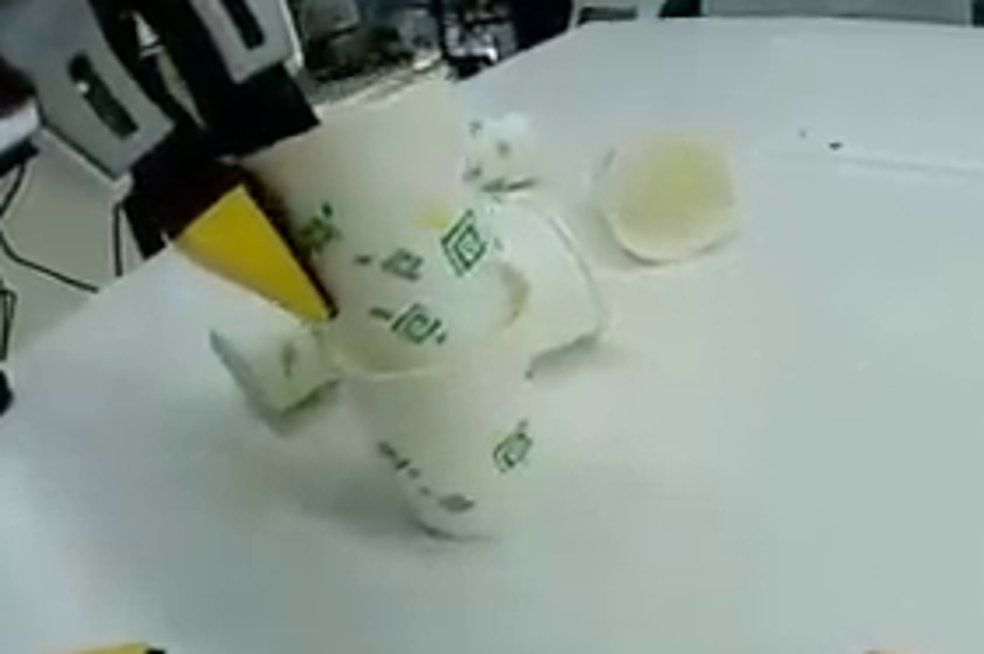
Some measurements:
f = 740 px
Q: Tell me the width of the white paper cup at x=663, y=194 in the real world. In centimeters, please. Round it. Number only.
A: 8
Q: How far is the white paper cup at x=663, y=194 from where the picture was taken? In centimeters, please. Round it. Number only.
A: 41
